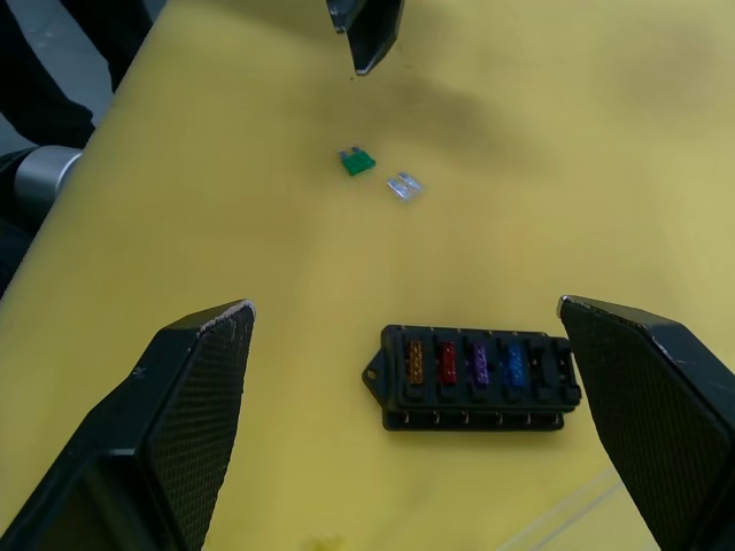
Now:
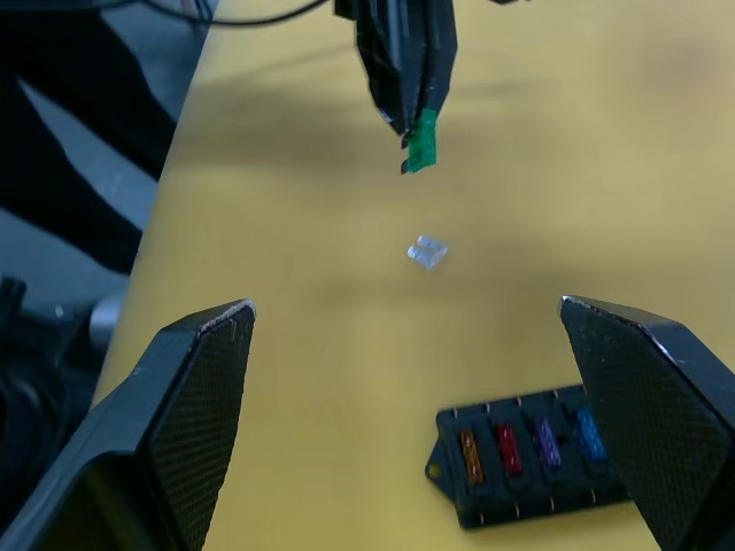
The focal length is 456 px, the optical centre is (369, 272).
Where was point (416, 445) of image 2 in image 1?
[358, 350]
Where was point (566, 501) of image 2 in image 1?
[478, 419]
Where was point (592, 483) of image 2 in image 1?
[504, 407]
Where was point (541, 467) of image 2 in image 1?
[469, 385]
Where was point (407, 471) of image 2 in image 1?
[345, 370]
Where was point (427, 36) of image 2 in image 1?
moved
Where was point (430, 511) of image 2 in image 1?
[359, 407]
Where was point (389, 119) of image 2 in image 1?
moved
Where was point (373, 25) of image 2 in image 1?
moved
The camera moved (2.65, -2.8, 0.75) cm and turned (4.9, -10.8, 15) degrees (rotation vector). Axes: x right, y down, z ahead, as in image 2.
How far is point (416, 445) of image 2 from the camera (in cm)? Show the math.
Same point in image 1: (358, 350)
Lens distortion: small
Corrected for the turn = (358, 350) rotated by (-4.9, 10.8, -15) degrees = (471, 381)
Parallax in y = 381 - 445 = -64 px
Pixels from centre = 381 - 272 = 109 px
Depth = (focal length * move down - pixels from centre * move ahead) / parallax = (456 * (-2.8) - 109 * 0.75) / (-64) = (-1276.8 - 81.75) / (-64) = -1358.55 / (-64) = 21.2 cm
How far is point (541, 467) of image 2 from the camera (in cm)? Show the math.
Same point in image 1: (469, 385)
Lens distortion: small
Corrected for the turn = (469, 385) rotated by (-4.9, 10.8, -15) degrees = (601, 392)
Parallax in y = 392 - 467 = -75 px
Pixels from centre = 392 - 272 = 120 px
Depth = (focal length * move down - pixels from centre * move ahead) / parallax = (456 * (-2.8) - 120 * 0.75) / (-75) = (-1276.8 - 90) / (-75) = -1366.8 / (-75) = 18.2 cm
